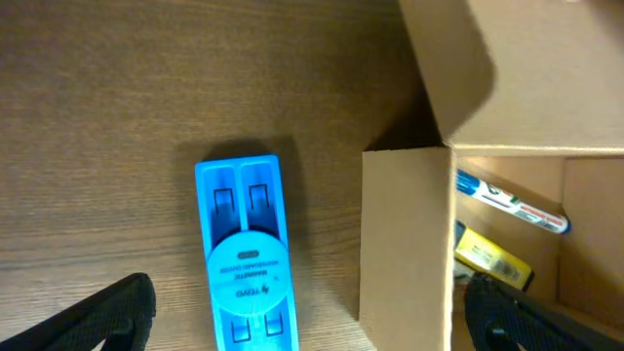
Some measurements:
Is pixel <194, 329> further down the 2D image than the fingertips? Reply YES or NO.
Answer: YES
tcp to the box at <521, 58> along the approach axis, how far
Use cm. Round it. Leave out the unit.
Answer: 11
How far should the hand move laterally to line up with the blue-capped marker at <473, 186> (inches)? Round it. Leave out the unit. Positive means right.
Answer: +5
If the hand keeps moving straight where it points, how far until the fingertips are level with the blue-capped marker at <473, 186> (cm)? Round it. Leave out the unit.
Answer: 14
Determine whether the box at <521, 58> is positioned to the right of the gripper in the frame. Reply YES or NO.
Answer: YES
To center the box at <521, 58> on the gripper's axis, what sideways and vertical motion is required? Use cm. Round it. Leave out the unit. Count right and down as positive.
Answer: (+11, -5)
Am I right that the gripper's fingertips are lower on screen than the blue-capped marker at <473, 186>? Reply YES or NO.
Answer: YES
